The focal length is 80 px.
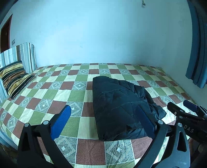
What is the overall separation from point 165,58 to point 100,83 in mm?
1031

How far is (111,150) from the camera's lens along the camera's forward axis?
19.6 cm

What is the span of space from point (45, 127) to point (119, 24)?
0.992m

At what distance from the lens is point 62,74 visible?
2.197 feet

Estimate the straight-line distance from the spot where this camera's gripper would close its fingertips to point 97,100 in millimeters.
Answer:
193

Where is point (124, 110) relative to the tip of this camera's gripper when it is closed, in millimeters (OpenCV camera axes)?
(65, 51, 104)

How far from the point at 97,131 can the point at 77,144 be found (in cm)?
9.6

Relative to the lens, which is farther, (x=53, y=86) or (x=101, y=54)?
(x=101, y=54)

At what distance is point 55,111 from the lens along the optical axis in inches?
13.01

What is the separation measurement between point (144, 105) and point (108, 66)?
0.632 m

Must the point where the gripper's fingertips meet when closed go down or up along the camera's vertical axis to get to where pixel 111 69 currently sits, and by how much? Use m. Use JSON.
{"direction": "up", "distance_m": 0.167}

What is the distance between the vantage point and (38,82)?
544mm

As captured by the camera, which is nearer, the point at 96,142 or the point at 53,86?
the point at 96,142

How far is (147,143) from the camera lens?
203 mm

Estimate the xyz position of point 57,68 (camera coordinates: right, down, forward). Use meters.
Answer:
(-0.525, -0.164, 0.777)

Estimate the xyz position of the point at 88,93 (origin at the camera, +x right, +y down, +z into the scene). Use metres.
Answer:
(-0.093, 0.057, 0.478)

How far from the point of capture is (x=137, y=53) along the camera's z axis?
888mm

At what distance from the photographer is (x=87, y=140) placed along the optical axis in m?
0.228

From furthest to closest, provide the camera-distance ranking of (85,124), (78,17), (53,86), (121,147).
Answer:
1. (78,17)
2. (53,86)
3. (85,124)
4. (121,147)

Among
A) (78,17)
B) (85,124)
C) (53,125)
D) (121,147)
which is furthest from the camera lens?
(78,17)

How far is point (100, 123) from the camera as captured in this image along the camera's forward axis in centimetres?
23.3

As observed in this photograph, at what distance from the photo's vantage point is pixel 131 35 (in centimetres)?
77.2

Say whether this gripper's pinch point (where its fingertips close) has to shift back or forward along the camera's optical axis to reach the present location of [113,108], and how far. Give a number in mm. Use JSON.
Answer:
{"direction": "forward", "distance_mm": 122}

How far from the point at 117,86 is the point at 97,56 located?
0.635 metres

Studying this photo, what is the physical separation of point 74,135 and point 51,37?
1067 mm

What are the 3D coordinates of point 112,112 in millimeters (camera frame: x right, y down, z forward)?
(25, 90, 242)

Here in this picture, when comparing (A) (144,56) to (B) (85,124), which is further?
(A) (144,56)
